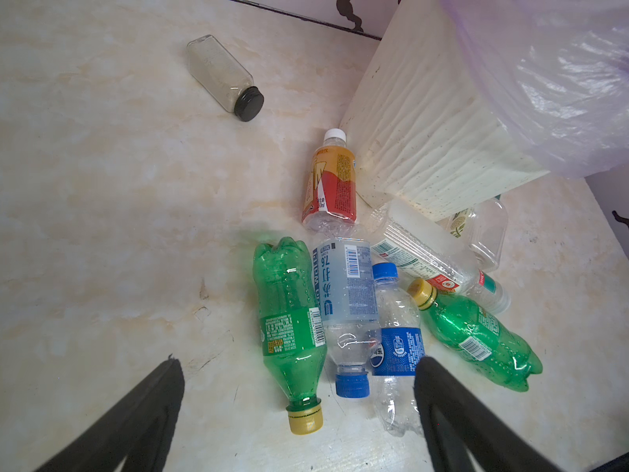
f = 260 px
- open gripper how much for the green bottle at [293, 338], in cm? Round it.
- 6 centimeters
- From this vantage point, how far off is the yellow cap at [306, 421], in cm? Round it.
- 22 centimeters
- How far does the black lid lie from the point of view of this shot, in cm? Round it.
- 34 centimeters
